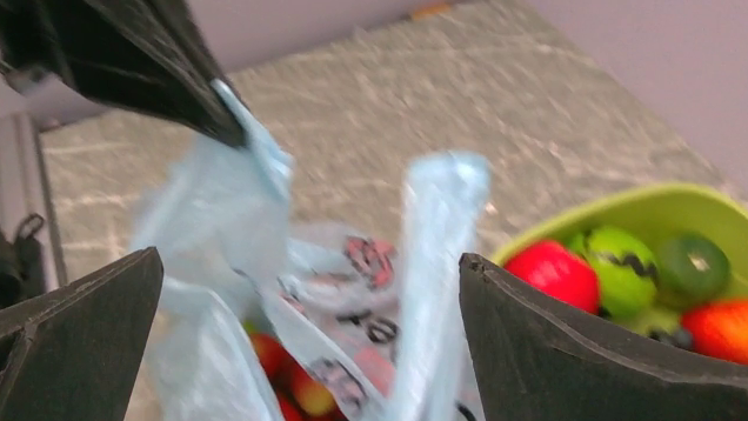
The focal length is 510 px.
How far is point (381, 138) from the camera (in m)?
0.613
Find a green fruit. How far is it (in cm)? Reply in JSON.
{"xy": [619, 258], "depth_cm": 42.4}
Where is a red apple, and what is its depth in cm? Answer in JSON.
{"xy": [542, 266], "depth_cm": 40.1}
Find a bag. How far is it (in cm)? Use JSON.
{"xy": [355, 305], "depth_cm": 35.2}
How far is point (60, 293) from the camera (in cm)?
10.8
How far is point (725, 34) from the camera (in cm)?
53.2
